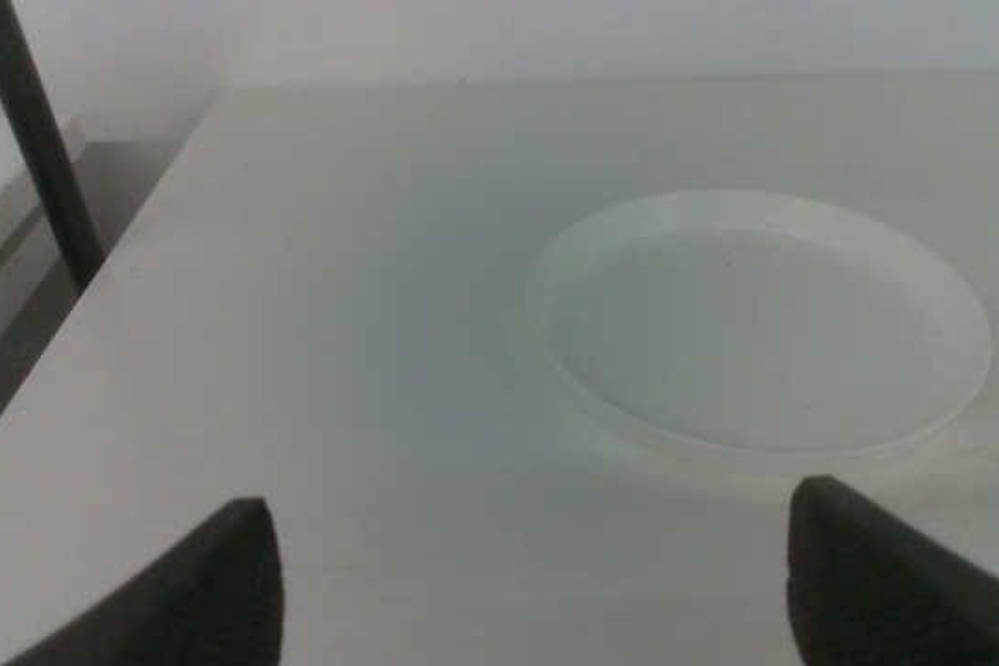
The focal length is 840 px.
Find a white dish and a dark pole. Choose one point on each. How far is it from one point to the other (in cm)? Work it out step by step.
White dish: at (763, 332), depth ≈ 36.7 cm
Dark pole: at (47, 163), depth ≈ 39.3 cm
Difference across the image ≈ 33.6 cm
Depth difference = 39.3 − 36.7 = 2.6 cm
Straight-line distance = √(difference across the image² + depth difference²) = √(33.6² + 2.6²) = 33.7 cm
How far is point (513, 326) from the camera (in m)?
0.379
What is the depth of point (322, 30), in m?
0.591
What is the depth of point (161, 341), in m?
0.378
